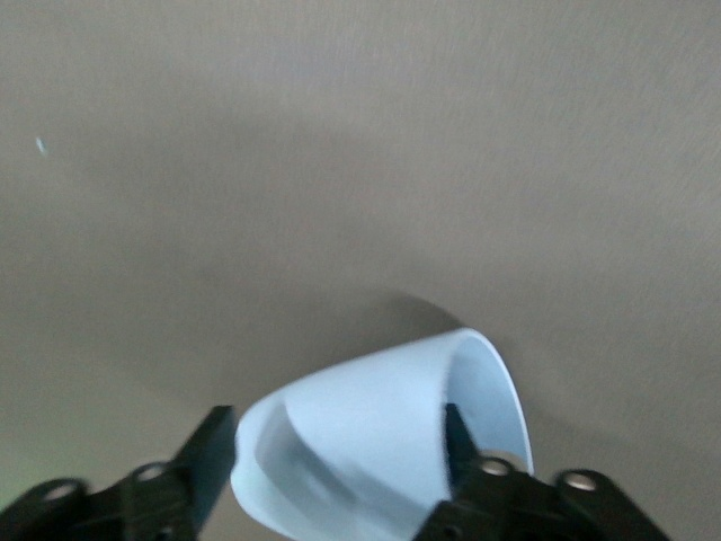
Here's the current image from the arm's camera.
Operator: Give me the range from the camera to the spot at pixel 420,83.
Robot: About 0.163 m.
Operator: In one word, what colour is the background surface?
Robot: Grey
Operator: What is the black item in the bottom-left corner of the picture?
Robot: A gripper finger
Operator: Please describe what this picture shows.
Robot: A black two-fingered gripper is positioned around a pale-blue, cup-like object lying on its side against a plain greyish-brown surface.
